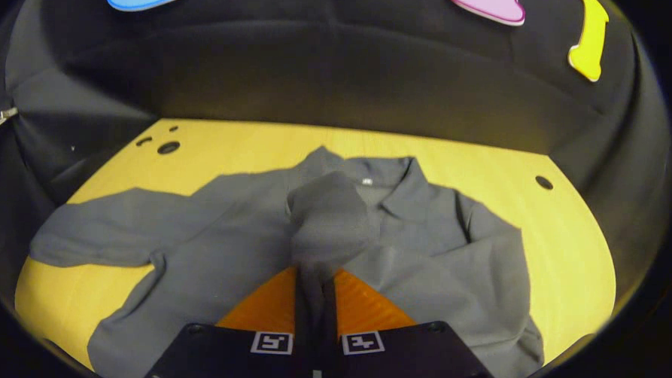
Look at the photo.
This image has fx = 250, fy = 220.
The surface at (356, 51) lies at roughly 33.5 centimeters from the camera.
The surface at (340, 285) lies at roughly 12.1 centimeters from the camera.
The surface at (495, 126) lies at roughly 44.8 centimeters from the camera.
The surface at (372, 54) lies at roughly 33.9 centimeters from the camera.
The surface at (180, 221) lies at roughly 27.9 centimeters from the camera.
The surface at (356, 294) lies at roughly 11.2 centimeters from the camera.
